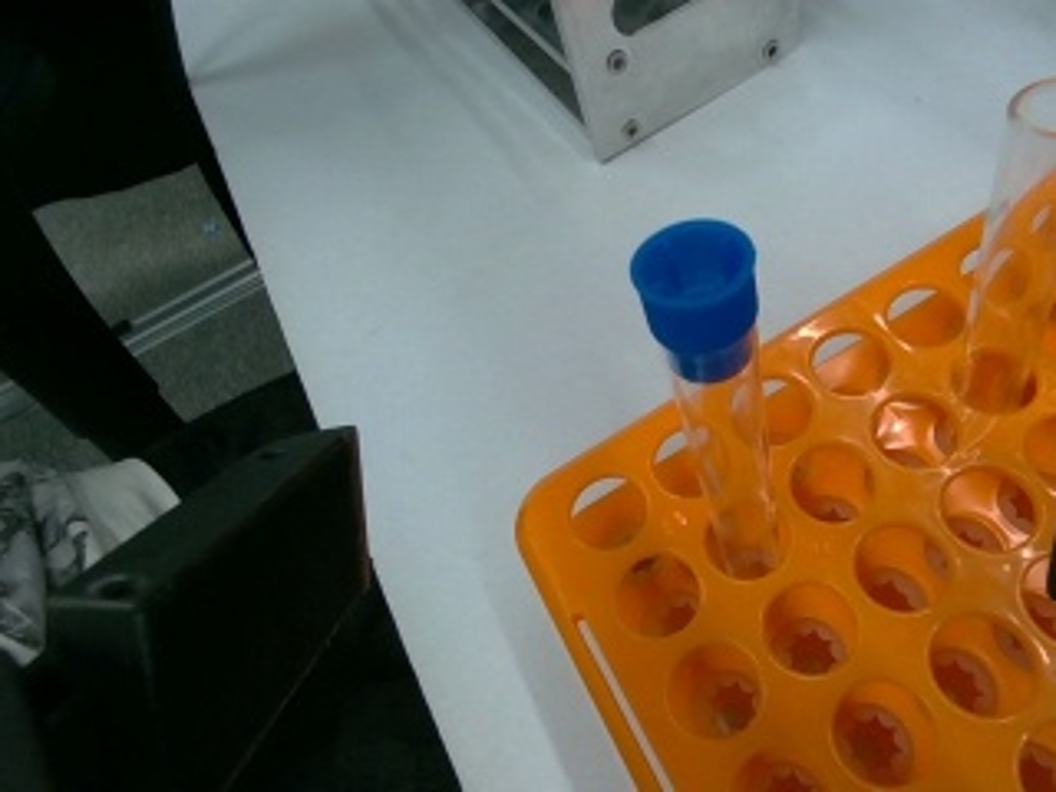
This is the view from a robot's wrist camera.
Prompt: For someone standing behind the camera and looking the same way, is the orange rack at (x=889, y=668) to their right or left?
Response: Right

Prompt: To get the orange rack at (x=889, y=668) out of the picture by the longest sideways route, do I slide it left or right?
Response: Left

